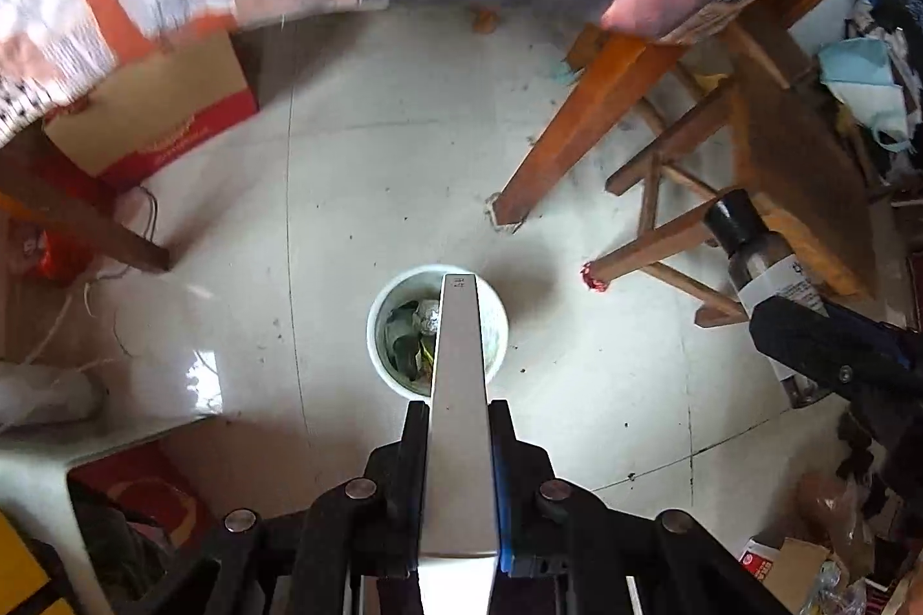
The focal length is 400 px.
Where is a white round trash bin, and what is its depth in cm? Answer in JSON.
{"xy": [376, 344], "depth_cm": 50.8}
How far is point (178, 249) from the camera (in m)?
0.61
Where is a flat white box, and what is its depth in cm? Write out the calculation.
Location: (458, 434)
Opposite edges: (426, 450), (493, 455)
Size in the image = √((493 - 426)² + (455 - 450)²) = 67 px
True size ≈ 1.6 cm
Depth = focal length × true size / size in the image = 400 × 1.6 / 67 = 9.6 cm
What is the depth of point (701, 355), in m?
0.78
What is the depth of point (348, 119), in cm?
70.1
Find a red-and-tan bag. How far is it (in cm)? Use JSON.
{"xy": [156, 105], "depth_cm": 45.4}
